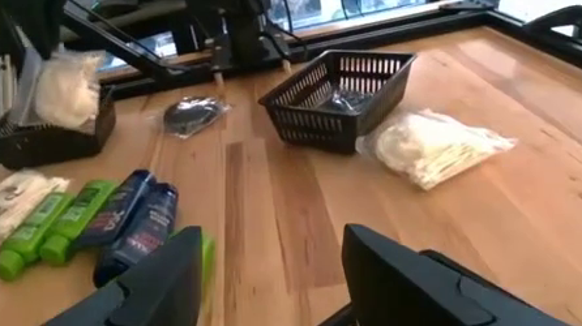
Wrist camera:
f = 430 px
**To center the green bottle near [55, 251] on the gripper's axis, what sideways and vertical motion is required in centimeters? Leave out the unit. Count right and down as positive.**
(-16.3, 13.2)

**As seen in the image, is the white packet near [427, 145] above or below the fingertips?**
above

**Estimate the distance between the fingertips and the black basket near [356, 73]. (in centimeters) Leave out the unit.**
44.2

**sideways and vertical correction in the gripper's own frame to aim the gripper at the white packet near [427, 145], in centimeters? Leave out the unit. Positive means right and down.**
(15.0, 5.4)

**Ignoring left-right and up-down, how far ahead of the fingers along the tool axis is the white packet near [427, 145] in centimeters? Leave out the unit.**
25.1

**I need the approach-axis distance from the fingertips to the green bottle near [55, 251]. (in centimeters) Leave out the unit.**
20.6

